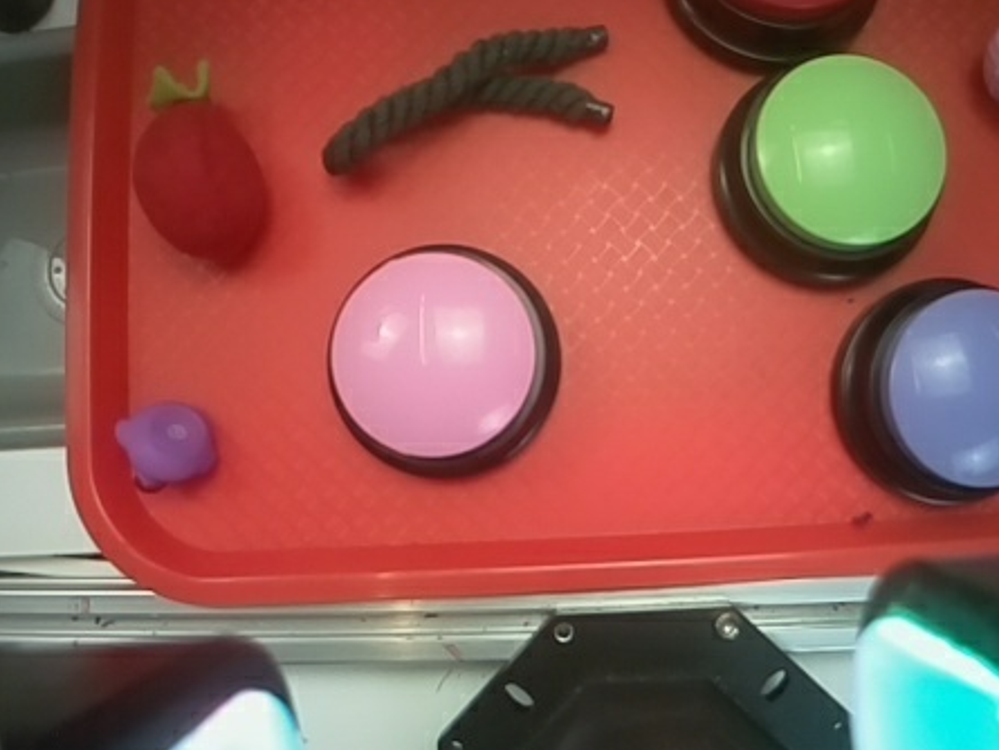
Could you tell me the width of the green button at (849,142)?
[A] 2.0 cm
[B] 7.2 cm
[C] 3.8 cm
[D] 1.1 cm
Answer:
B
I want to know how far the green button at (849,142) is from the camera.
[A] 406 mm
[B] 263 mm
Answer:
B
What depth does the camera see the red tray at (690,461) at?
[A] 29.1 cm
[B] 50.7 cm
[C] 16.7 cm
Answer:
A
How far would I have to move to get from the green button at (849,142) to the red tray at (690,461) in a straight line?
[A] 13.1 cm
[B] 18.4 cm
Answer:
A
